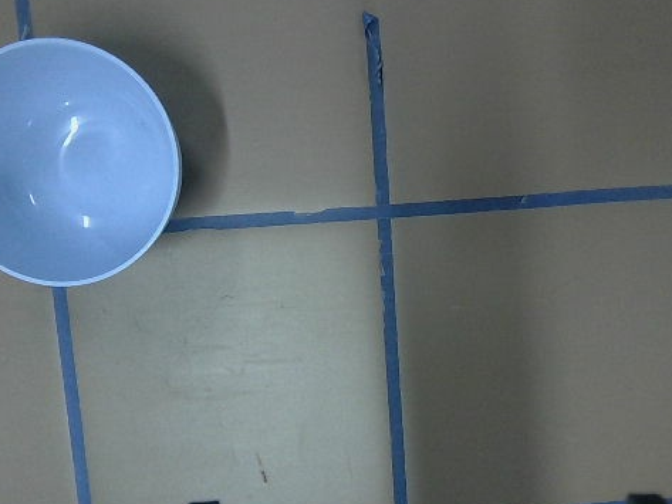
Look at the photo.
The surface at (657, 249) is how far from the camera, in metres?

about 0.47 metres

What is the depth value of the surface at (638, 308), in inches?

about 19 inches

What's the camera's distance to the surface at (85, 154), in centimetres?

about 47 centimetres

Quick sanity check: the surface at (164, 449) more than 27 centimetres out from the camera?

yes

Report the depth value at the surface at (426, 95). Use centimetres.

about 47 centimetres

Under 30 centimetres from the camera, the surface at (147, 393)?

no

